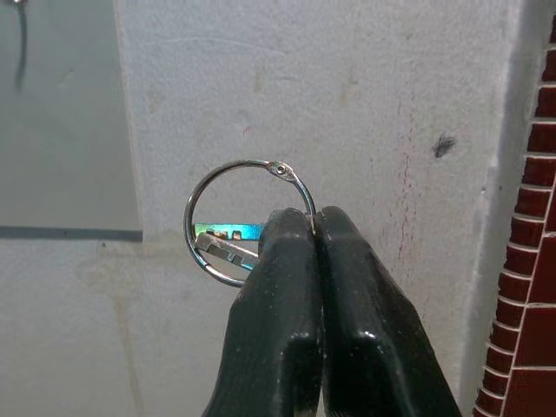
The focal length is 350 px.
### Give me the range from the camera to the spot at column 529, row 20.
20.9 cm.

### Tell me the distance from the camera to the key blade @ column 228, row 243.
11.0 cm.

### ok so the spot at column 469, row 51 and the spot at column 180, row 401, which one is further away from the camera in this shot
The spot at column 180, row 401.

